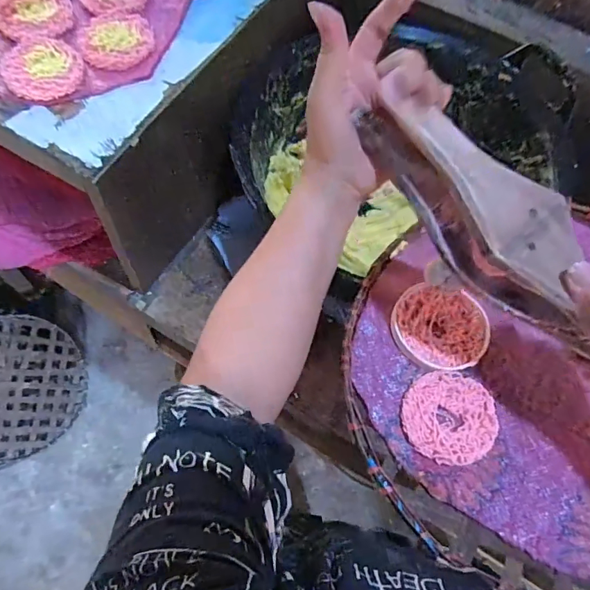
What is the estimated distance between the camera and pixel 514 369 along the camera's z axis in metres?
0.418

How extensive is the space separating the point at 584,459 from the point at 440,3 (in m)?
0.816

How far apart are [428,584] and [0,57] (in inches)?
24.36

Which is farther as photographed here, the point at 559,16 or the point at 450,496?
the point at 559,16

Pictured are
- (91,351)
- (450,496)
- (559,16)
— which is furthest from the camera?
(91,351)

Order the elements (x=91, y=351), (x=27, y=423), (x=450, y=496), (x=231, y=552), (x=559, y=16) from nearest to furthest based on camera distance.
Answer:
1. (x=231, y=552)
2. (x=450, y=496)
3. (x=559, y=16)
4. (x=27, y=423)
5. (x=91, y=351)

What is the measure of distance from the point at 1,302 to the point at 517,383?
1.276 meters

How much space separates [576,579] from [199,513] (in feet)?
1.018

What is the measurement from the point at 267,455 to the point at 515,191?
0.228 meters

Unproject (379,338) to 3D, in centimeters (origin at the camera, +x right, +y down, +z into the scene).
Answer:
(7.6, 4.2, 41.2)

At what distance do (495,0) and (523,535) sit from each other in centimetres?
84.6

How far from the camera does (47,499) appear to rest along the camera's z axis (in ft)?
3.881

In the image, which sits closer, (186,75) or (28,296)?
(186,75)

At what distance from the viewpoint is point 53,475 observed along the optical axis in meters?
1.204

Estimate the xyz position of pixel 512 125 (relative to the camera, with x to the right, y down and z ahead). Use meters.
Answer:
(0.301, -0.230, 0.678)

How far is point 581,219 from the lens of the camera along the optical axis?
1.668ft

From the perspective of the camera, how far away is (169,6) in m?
0.541

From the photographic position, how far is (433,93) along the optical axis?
306 millimetres

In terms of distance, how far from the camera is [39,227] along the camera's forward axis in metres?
0.678

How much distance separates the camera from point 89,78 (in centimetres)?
48.6

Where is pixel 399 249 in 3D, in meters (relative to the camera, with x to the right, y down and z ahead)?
(0.102, -0.041, 0.459)

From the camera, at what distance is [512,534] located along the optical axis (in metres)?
0.343

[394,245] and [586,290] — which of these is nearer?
[586,290]
